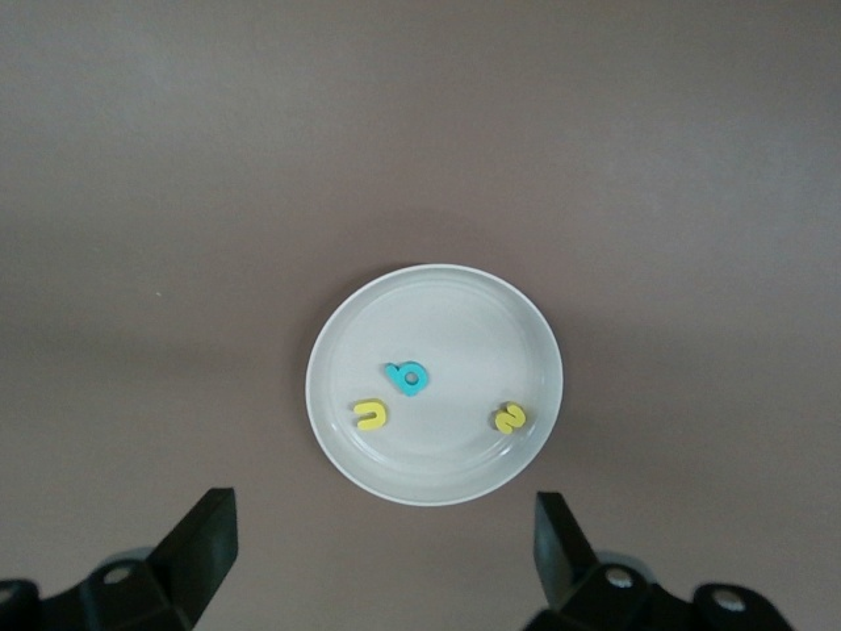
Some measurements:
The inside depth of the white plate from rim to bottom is 2.0 centimeters.
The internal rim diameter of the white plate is 18.9 centimeters.
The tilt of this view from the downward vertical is 13°.
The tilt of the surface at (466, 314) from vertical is 82°.
